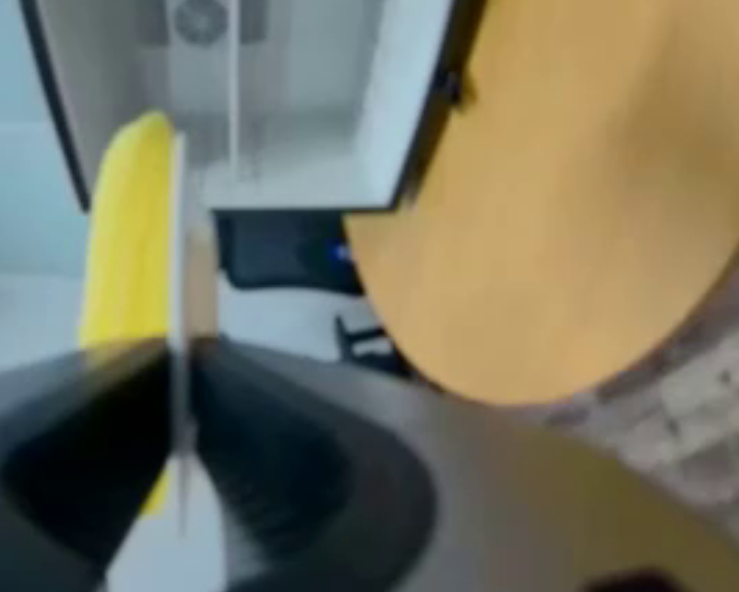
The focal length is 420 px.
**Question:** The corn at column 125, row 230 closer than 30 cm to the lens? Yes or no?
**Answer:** yes

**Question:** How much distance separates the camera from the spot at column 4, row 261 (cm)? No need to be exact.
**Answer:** ~159 cm

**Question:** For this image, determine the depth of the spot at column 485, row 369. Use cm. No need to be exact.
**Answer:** ~50 cm

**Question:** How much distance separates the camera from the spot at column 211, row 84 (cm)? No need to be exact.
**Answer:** ~55 cm

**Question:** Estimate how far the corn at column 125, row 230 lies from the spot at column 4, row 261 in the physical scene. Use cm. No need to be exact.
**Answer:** ~224 cm

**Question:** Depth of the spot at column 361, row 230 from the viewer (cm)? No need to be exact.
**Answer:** ~86 cm

